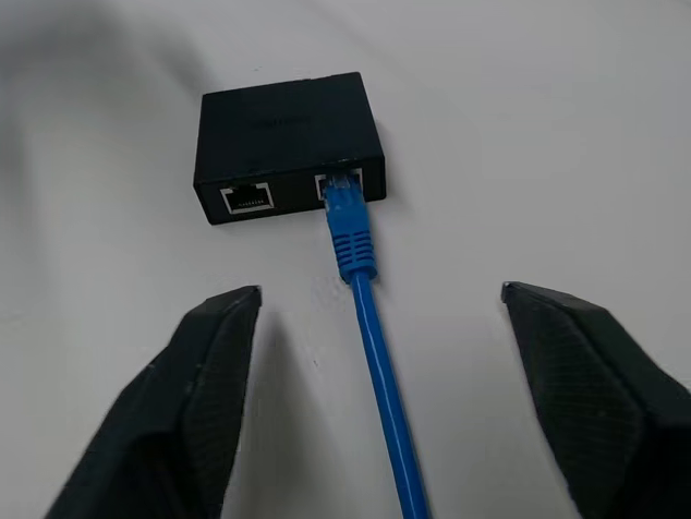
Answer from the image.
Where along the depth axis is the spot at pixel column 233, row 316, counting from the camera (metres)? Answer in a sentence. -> It's 0.081 m away.
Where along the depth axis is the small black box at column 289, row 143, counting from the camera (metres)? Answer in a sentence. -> It's 0.132 m away.
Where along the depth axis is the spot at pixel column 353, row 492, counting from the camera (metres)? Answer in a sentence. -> It's 0.095 m away.
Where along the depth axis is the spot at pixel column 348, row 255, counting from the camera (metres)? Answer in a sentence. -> It's 0.118 m away.
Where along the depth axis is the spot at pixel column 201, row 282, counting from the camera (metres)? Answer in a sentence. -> It's 0.128 m away.
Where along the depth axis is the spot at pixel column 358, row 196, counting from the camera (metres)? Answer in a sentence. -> It's 0.128 m away.
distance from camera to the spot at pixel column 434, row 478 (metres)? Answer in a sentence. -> The depth is 0.095 m.
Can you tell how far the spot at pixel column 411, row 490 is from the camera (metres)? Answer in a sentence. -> The depth is 0.090 m.
